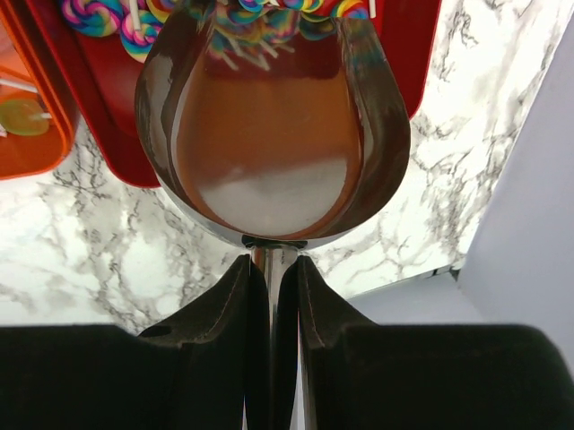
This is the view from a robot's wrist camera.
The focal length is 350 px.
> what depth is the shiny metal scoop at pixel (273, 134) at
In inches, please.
6.5 in
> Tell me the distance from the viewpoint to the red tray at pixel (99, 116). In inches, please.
7.1 in
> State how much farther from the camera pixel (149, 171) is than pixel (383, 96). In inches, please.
1.1 in
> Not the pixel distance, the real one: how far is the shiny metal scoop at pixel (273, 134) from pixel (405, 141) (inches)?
2.5 in
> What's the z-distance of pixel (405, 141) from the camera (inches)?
6.6 in
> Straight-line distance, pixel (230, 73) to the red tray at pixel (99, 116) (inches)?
2.9 in
